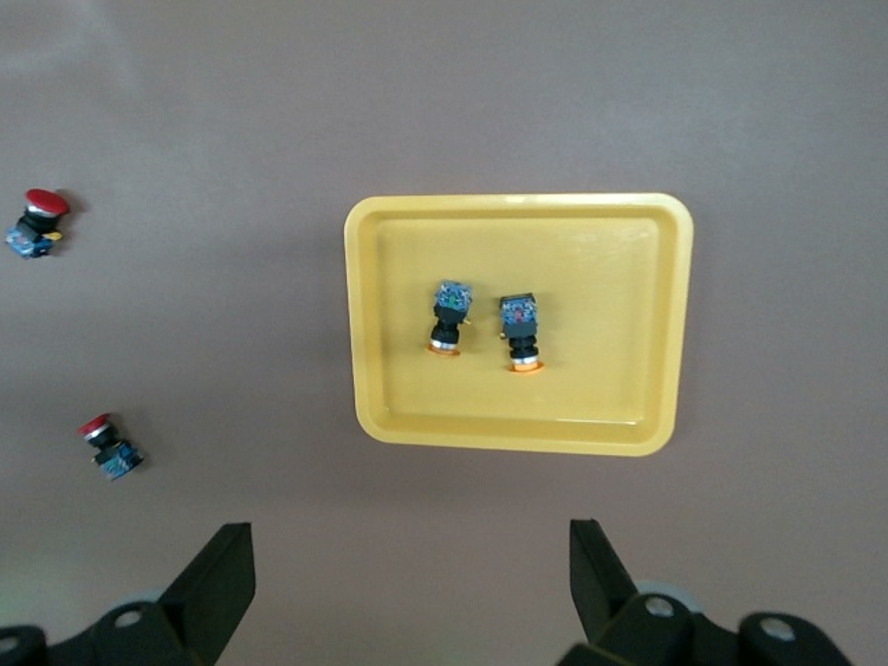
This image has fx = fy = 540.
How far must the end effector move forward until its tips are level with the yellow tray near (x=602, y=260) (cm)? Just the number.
38.2
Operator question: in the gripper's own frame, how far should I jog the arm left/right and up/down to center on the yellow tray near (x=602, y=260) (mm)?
169 right, 91 up
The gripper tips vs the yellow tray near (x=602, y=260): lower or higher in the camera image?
lower
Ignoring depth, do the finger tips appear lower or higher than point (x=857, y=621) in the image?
higher
